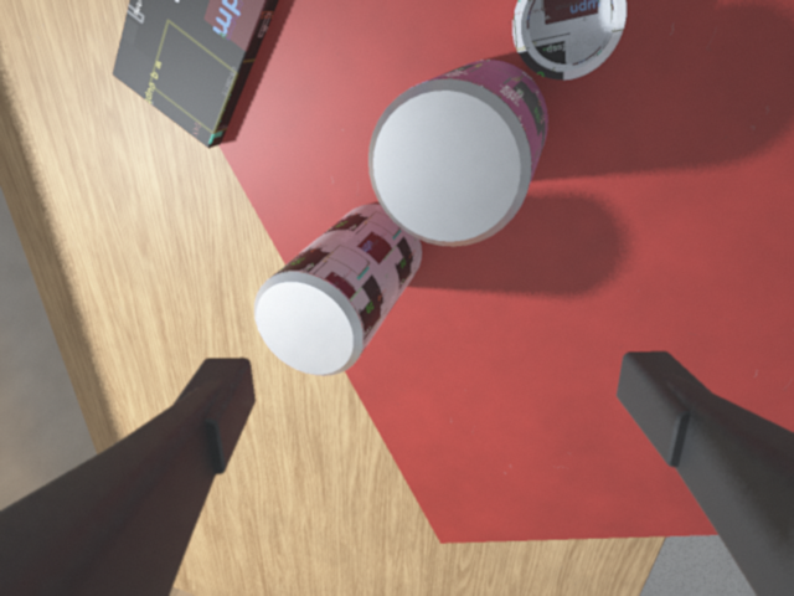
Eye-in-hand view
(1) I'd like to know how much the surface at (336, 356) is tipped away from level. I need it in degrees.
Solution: 0
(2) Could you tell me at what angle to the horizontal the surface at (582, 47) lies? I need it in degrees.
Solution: 0
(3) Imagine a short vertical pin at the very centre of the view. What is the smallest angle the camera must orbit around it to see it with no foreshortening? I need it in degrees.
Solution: 56
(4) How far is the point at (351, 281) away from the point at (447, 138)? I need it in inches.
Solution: 4
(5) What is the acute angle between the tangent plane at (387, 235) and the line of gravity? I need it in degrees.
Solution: 0
